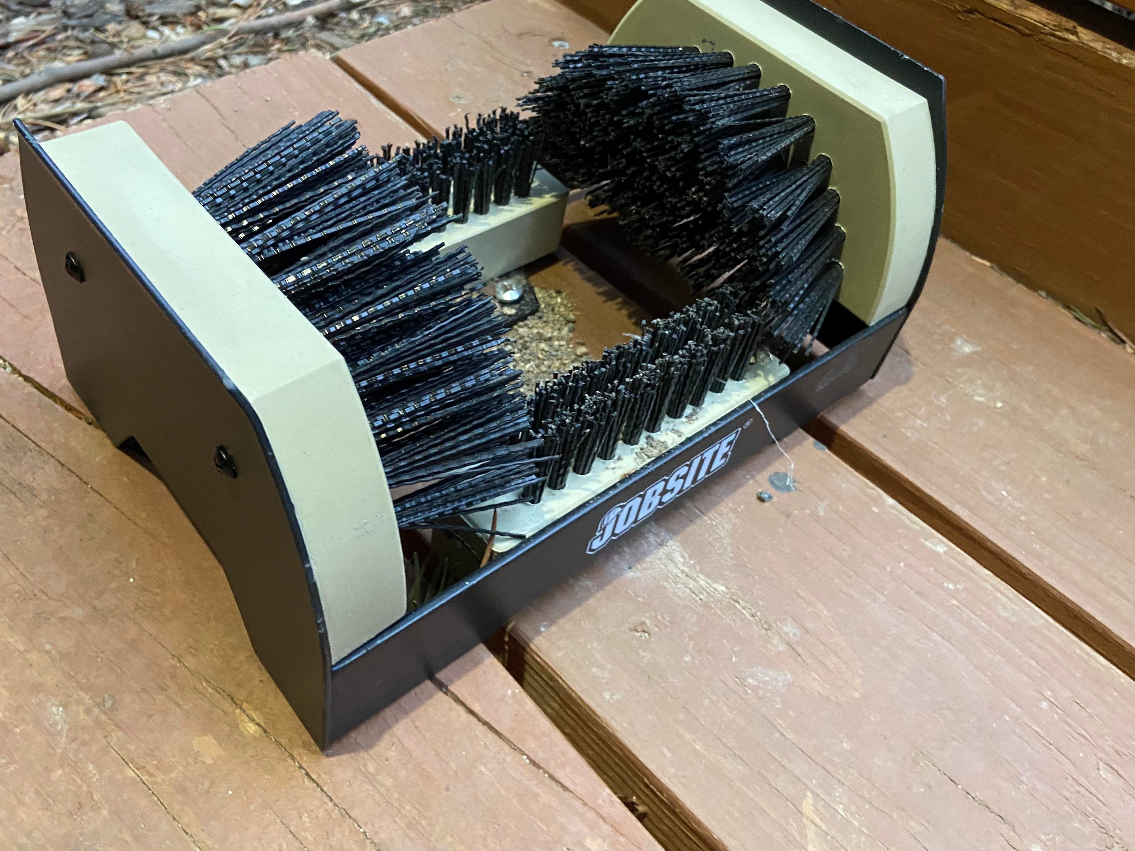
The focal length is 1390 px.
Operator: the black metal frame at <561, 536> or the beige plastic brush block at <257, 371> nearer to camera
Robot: The beige plastic brush block
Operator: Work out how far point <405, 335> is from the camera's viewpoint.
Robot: 45.0 cm
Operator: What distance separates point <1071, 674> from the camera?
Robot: 49.5 cm
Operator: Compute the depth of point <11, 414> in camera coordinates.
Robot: 50.9 cm
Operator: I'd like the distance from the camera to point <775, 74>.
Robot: 53.1 cm
